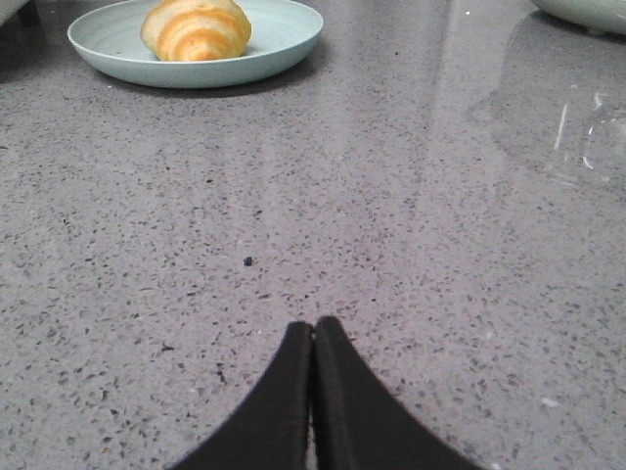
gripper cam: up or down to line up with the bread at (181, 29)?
Up
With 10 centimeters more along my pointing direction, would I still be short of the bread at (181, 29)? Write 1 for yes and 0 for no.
1
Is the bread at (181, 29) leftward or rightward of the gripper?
Left
